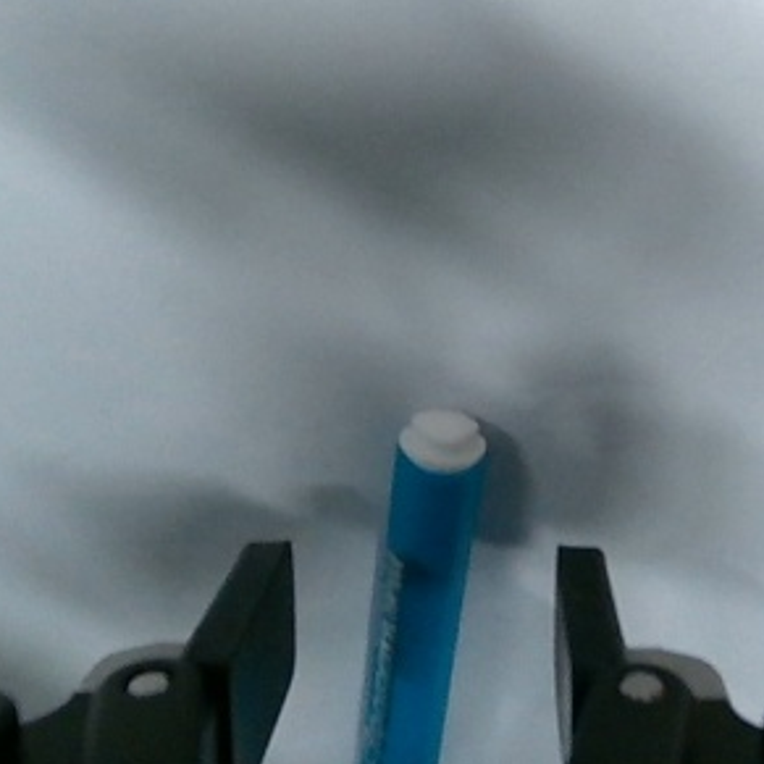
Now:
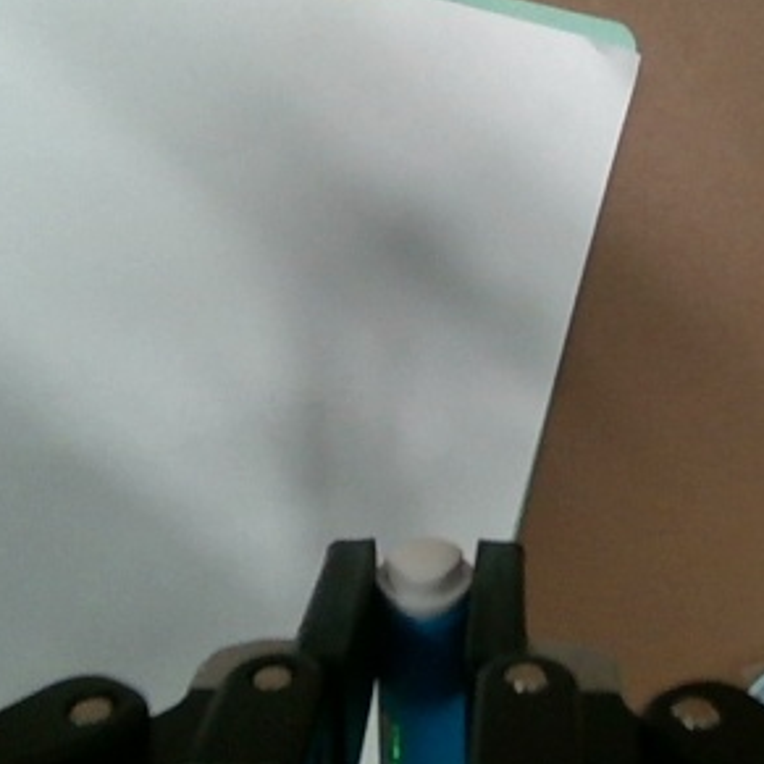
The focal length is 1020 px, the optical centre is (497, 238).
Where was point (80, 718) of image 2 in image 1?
on the gripper
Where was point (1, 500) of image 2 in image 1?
[6, 644]
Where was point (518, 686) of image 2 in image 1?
on the gripper
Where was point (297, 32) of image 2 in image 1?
out of view
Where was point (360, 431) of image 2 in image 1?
[634, 448]
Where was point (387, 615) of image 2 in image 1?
on the gripper
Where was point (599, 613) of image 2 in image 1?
out of view
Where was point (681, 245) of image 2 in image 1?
out of view
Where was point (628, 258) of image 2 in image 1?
out of view
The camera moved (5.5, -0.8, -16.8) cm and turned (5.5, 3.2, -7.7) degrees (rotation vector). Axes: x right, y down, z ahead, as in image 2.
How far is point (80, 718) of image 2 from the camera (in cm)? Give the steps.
In image 1: it moves with the camera, so can't triangulate
Depth ≈ 10.8 cm
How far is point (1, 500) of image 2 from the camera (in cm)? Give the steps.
In image 1: (6, 644)
Lens distortion: small
With the camera's turn undone = (6, 644) rotated by (-5.5, -3.2, 7.7) degrees = (-150, 697)
Disparity in y = 697 − 500 = 197 px
Pixels from centre = 697 − 238 = 459 px
Depth = (focal length × move down − pixels from centre × move ahead) ÷ disparity = (1020 × (-0.8) − 459 × (-16.8)) ÷ 197 = (-816 − (-7711.2)) ÷ 197 = 6895.2 ÷ 197 = 35.0 cm
